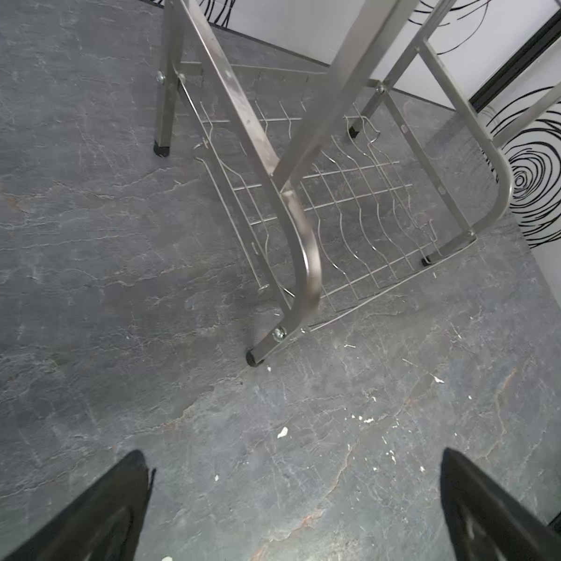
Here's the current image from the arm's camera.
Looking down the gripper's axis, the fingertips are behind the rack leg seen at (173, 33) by 234 mm.
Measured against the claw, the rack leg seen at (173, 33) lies left.
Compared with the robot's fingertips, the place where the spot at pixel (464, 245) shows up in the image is higher.
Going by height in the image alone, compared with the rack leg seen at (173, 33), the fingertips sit lower.
